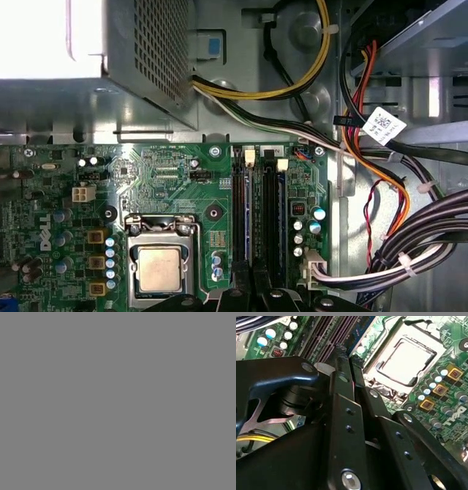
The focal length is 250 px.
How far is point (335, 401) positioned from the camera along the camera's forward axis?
0.097 metres

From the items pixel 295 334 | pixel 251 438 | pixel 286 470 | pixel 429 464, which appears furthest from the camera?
pixel 251 438

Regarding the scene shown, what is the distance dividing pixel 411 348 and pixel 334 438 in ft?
0.467

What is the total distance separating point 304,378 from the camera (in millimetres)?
105

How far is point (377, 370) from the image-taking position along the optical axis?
8.13 inches

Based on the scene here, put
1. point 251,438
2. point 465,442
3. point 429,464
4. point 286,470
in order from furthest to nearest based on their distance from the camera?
1. point 465,442
2. point 251,438
3. point 429,464
4. point 286,470

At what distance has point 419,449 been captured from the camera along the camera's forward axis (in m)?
0.111

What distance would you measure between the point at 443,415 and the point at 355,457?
0.638ft

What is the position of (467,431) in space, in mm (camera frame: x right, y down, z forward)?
(117, 29, 267)

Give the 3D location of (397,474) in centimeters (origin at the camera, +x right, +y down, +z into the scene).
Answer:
(1.4, 2.2, 7.9)

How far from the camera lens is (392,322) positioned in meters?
0.187

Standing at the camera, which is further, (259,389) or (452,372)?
(452,372)

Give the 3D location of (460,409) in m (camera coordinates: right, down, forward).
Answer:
(0.103, 0.006, 0.248)

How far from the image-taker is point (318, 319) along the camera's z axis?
17.3 centimetres

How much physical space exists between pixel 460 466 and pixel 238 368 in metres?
0.095

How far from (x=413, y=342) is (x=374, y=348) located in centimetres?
3.0

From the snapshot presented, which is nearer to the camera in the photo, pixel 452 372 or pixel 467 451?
pixel 452 372

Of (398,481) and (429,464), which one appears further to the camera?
(429,464)

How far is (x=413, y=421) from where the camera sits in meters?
0.122

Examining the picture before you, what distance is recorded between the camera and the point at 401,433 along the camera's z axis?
99mm

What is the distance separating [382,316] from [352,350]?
1.47 inches

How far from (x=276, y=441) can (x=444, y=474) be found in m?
0.066

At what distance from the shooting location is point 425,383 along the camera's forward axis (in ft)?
0.721
